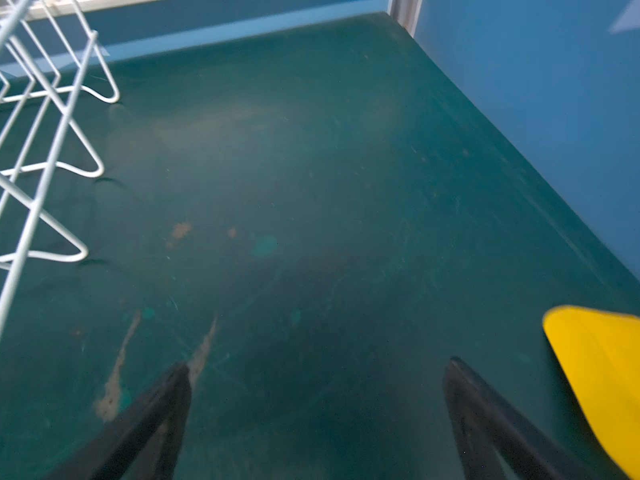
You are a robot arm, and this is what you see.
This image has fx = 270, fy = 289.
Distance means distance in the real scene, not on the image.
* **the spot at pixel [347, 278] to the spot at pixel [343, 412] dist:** 7cm
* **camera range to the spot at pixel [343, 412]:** 15cm
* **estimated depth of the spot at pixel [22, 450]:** 14cm
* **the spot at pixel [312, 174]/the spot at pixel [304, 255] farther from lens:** the spot at pixel [312, 174]
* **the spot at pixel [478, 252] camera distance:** 20cm
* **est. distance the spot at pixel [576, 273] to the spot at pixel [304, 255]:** 19cm
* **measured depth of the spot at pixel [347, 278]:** 19cm
